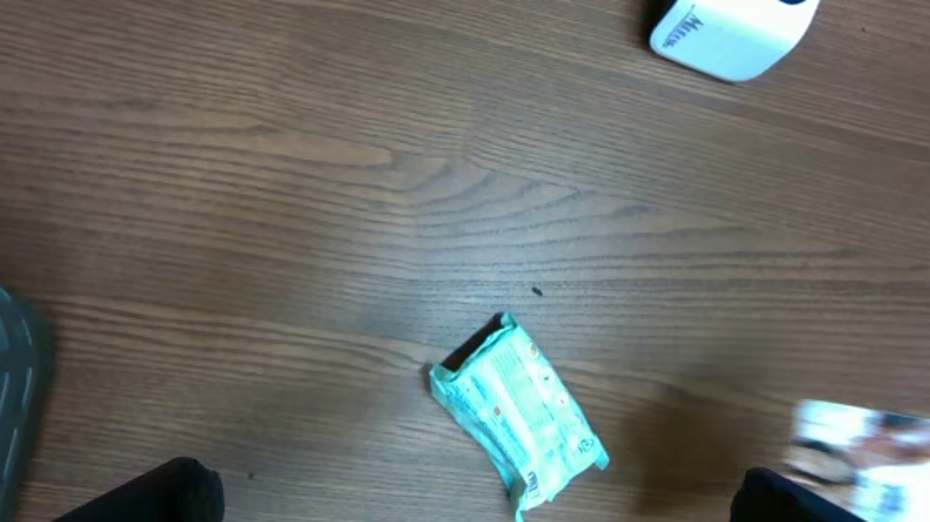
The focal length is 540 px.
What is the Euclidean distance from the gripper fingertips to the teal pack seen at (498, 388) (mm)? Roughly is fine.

Approximately 243 mm.

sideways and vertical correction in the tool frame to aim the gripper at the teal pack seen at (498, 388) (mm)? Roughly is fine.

Right: 15 mm and down: 124 mm.

